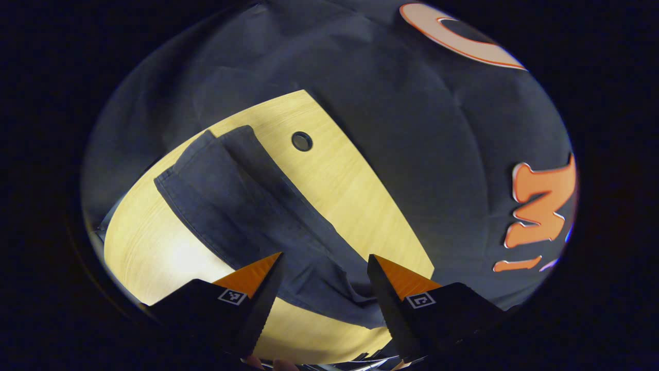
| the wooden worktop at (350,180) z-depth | 17.6 in |
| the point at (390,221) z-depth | 20.4 in |
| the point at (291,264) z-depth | 10.8 in |
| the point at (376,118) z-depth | 14.6 in |
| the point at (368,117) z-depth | 15.1 in |
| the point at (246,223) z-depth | 9.8 in |
